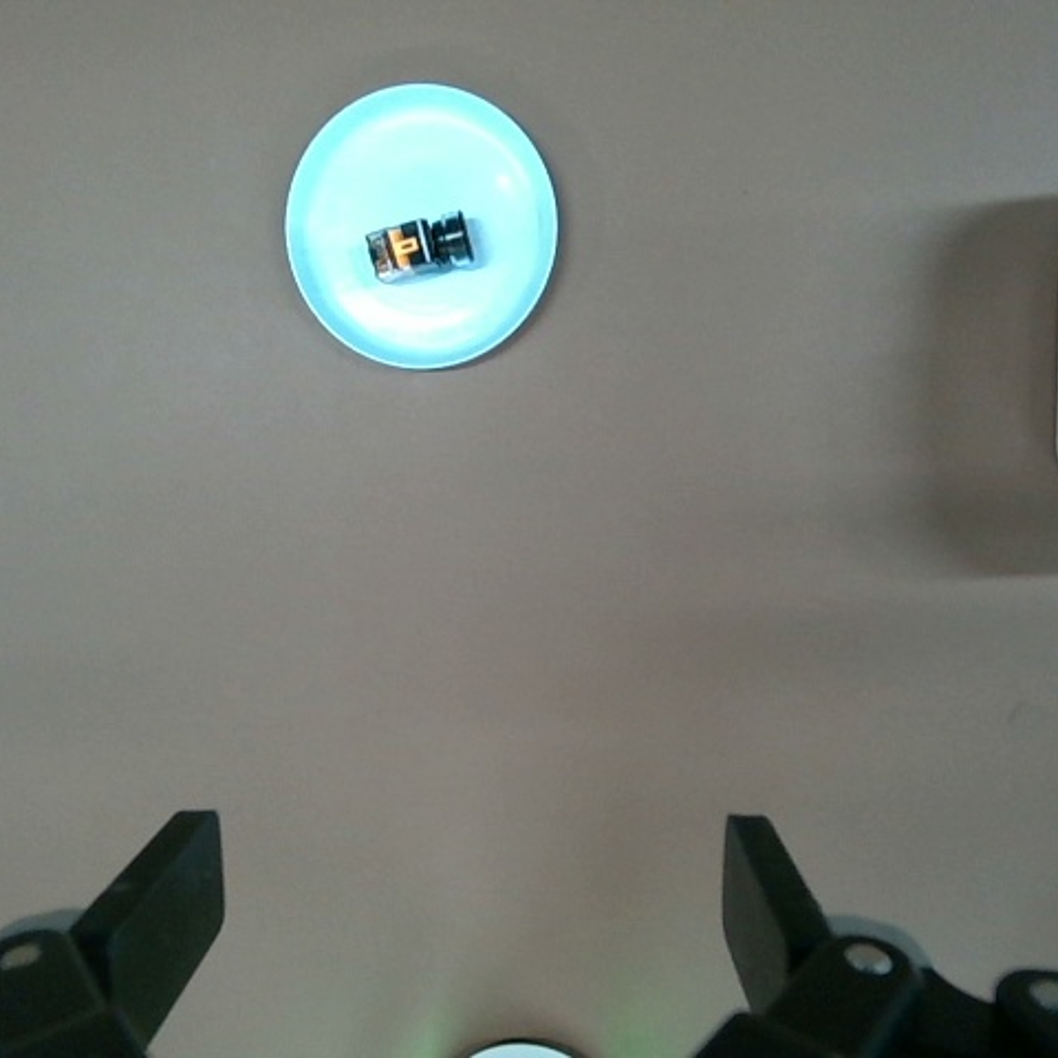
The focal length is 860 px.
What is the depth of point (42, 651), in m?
0.656
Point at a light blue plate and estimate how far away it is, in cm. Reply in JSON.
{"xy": [411, 153], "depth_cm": 57.8}
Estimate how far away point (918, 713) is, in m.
0.628
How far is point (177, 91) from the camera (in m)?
0.586
